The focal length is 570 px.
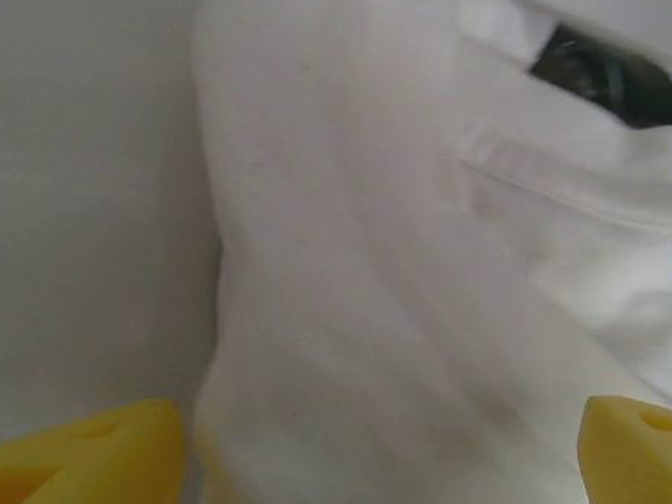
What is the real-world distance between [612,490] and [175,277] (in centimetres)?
8.9

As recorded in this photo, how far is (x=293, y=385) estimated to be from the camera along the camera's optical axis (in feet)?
0.33

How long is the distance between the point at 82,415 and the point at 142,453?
0.04 m

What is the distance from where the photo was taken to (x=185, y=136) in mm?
122

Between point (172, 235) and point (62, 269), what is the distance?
2.2 centimetres

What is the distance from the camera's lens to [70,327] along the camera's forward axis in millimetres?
113

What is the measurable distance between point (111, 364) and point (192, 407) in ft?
0.06

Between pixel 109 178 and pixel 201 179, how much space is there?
0.02 meters

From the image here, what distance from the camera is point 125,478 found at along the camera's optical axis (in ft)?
0.26

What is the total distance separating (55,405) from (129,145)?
53mm

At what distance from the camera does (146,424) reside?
8.6 cm

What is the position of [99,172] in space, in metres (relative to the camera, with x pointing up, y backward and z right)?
(0.016, -0.116, -0.048)

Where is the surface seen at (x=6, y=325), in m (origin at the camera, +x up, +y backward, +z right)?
(-0.014, -0.109, -0.061)

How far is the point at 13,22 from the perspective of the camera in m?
0.11

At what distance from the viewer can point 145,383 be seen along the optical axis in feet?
0.39

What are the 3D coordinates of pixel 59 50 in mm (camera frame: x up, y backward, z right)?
(40, -113, -55)

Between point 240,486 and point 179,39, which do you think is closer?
point 240,486

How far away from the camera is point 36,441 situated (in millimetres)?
81

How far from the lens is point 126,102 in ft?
0.39
